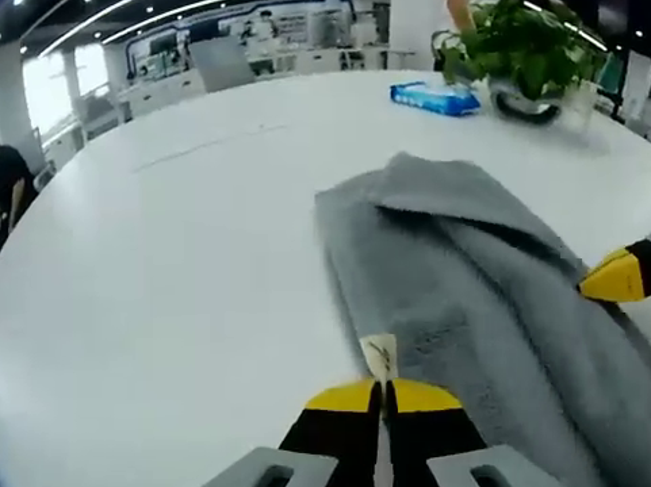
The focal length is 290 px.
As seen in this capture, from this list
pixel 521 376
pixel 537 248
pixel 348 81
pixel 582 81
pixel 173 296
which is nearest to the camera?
pixel 521 376

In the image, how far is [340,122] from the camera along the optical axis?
0.43m

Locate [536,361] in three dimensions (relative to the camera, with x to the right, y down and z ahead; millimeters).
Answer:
(106, 61, 108)

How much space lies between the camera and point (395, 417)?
75mm

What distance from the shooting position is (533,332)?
11.7cm

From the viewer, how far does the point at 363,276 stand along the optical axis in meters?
0.17

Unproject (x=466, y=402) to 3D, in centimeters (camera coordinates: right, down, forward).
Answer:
(6.0, 7.1, 10.2)

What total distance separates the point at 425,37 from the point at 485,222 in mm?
3671

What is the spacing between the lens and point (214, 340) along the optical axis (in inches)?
6.19

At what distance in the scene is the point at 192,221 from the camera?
25.5cm

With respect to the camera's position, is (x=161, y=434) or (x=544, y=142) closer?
(x=161, y=434)

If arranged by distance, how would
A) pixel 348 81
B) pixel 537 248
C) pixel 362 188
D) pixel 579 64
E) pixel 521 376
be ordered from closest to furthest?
pixel 521 376, pixel 537 248, pixel 362 188, pixel 579 64, pixel 348 81

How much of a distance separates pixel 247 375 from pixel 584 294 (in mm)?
212

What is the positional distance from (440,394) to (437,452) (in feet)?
0.10

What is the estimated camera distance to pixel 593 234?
195 millimetres

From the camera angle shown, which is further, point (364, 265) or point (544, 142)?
point (544, 142)

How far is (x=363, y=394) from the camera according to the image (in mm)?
90

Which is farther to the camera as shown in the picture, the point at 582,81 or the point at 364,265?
the point at 582,81

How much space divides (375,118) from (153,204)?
1.184 feet

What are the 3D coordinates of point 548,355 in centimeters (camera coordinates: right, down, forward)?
(11.3, 5.8, 10.7)

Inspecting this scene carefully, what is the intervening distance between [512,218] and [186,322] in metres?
0.23

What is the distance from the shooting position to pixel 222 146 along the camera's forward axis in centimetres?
39.8

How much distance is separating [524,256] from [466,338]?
0.223ft
